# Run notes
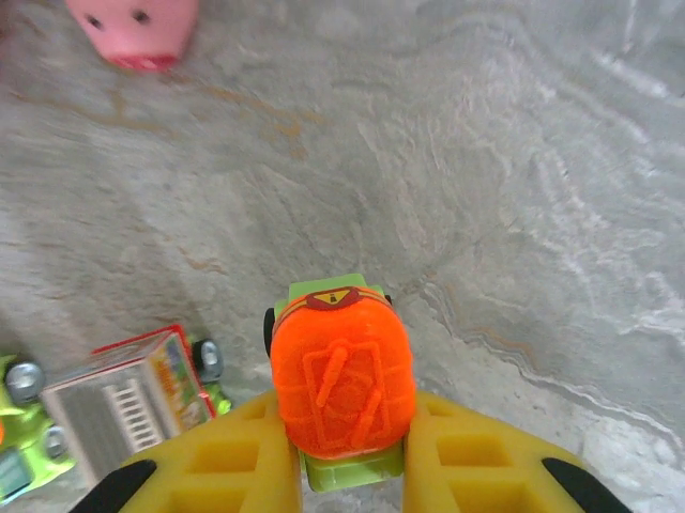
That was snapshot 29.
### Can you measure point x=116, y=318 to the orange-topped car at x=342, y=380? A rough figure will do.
Between point x=116, y=318 and the orange-topped car at x=342, y=380, the distance is 0.09 m.

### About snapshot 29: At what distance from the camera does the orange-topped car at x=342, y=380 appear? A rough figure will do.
From where the picture was taken, the orange-topped car at x=342, y=380 is about 0.07 m away.

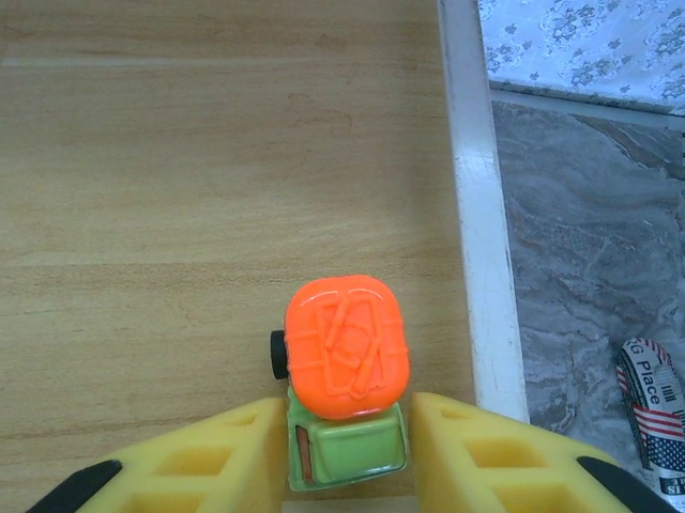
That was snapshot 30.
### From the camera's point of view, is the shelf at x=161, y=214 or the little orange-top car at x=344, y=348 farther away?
Of the pair the little orange-top car at x=344, y=348 and the shelf at x=161, y=214, the one farther out is the shelf.

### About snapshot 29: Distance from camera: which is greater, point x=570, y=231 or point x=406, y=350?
Of the two, point x=570, y=231 and point x=406, y=350, the farther is point x=570, y=231.

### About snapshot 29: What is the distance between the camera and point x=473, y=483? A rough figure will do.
From the look of it, point x=473, y=483 is 0.06 m from the camera.

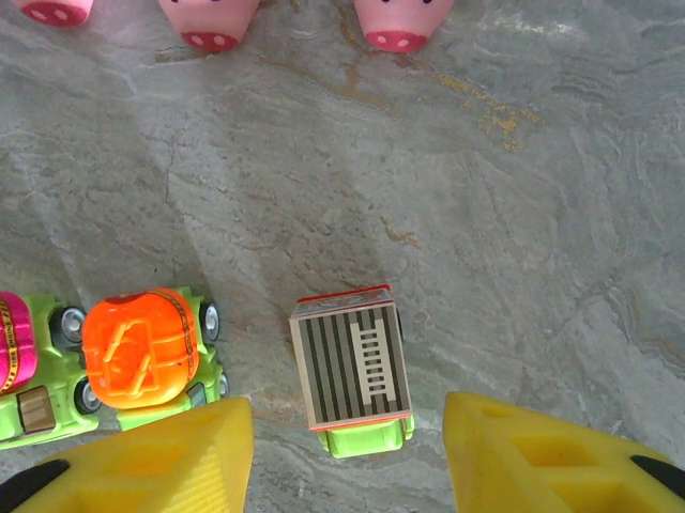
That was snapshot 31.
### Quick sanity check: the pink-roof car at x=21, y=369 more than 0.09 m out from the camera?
yes

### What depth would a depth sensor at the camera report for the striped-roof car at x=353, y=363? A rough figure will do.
The picture puts the striped-roof car at x=353, y=363 at a depth of 0.10 m.

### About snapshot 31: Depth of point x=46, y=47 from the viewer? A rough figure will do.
Seen from the camera, point x=46, y=47 lies at a depth of 0.14 m.

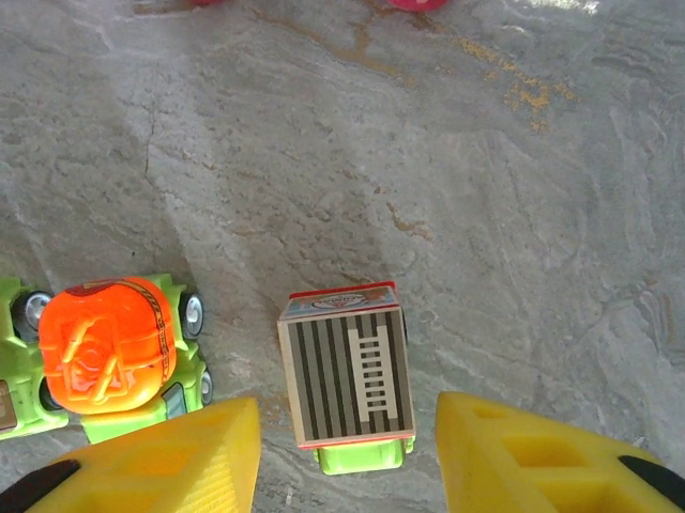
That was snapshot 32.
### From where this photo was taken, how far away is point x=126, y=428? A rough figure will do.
Relative to the camera, point x=126, y=428 sits at a depth of 0.10 m.

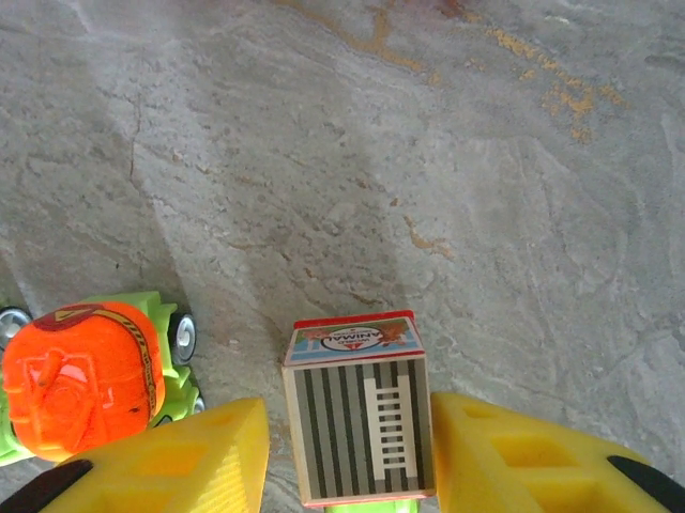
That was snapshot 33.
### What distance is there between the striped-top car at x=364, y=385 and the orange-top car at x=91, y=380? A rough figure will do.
A string stretched from the striped-top car at x=364, y=385 to the orange-top car at x=91, y=380 would measure 0.05 m.

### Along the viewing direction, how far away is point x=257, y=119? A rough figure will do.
The depth of point x=257, y=119 is 0.10 m.

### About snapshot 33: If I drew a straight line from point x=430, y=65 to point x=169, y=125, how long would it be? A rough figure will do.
Measured point to point, point x=430, y=65 and point x=169, y=125 are 0.07 m apart.

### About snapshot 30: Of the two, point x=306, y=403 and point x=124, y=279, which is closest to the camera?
Of point x=124, y=279 and point x=306, y=403, the one nearer the lens is point x=306, y=403.

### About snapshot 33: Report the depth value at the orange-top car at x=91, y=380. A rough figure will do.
The picture puts the orange-top car at x=91, y=380 at a depth of 0.08 m.

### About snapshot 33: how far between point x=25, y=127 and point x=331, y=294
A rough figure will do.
From point x=25, y=127 to point x=331, y=294 it is 0.09 m.

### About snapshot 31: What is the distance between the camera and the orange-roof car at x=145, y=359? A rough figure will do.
The orange-roof car at x=145, y=359 has a depth from the camera of 0.10 m.

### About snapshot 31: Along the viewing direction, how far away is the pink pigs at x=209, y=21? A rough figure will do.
The depth of the pink pigs at x=209, y=21 is 0.12 m.

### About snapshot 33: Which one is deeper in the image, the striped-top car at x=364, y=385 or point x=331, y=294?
Comparing point x=331, y=294 with the striped-top car at x=364, y=385, the object at greater depth is point x=331, y=294.

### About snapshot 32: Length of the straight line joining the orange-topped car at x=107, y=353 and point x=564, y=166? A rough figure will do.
The estimated distance from point x=564, y=166 to the orange-topped car at x=107, y=353 is 0.12 m.

